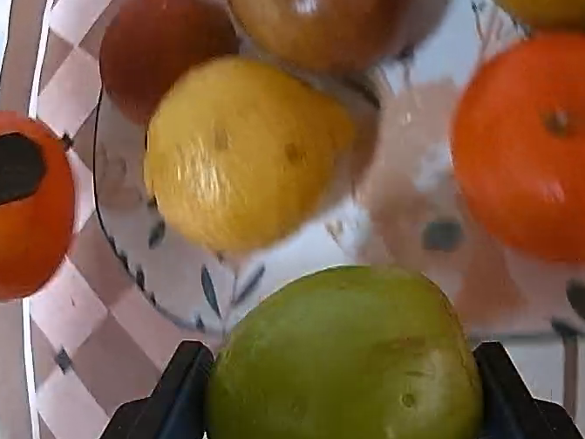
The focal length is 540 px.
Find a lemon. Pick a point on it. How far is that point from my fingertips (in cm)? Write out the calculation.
Where the fingertips would meet: pixel (343, 362), depth ≈ 12.9 cm
Lemon: pixel (239, 154), depth ≈ 14.4 cm
Ahead = object depth - fingertip depth = 14.4 - 12.9 = 1.5 cm
Right of the fingertips ≈ -2.8 cm
Down from the fingertips ≈ -5.2 cm
Total distance = √(ahead² + right² + down²) = √(1.5² + (-2.8)² + (-5.2)²) = 6.1 cm
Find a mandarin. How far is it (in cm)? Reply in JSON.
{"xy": [561, 146], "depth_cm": 11.6}
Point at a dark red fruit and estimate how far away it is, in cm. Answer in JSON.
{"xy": [165, 45], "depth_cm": 17.3}
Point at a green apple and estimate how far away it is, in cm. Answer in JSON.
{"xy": [343, 399], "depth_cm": 8.3}
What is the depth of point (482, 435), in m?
0.095
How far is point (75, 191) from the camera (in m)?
0.167
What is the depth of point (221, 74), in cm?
15.1
